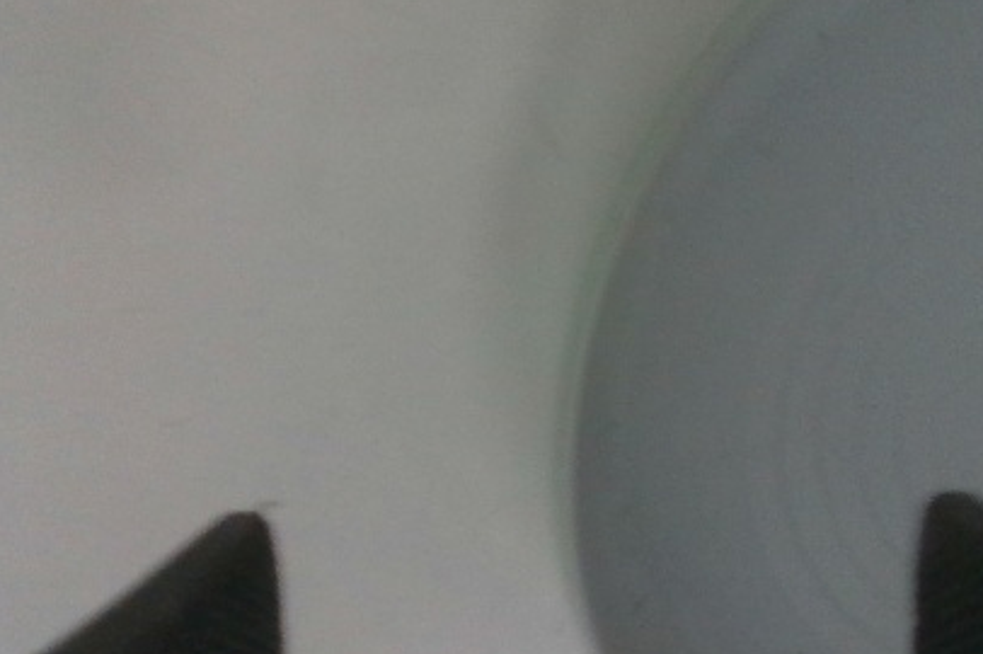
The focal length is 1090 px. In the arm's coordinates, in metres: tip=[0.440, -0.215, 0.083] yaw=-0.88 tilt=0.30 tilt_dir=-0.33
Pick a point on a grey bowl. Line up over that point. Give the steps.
Grey bowl: at (945, 308)
Going straight down, the gripper lands at: (494, 416)
Gap right in the picture ~ 0.077 m
Gap up in the picture ~ 0.010 m
Picture right, in the arm's axes = (cos(yaw), sin(yaw)) = (cos(-0.88), sin(-0.88)) = (0.637, -0.771)
Picture up, in the arm's axes = (-sin(yaw), cos(yaw)) = (0.771, 0.637)
Move = gap right * picture right + gap up * picture up = 0.077 * (0.637, -0.771) + 0.010 * (0.771, 0.637) = (0.057, -0.053) m
Goal = tip + move = (0.440, -0.215) + (0.057, -0.053) = (0.497, -0.268) m
Length of the move = sqrt(0.057**2 + (-0.053)**2) = 0.078 m
Lined up already (within 0.02 m)? 0.078 >= 0.02, so no
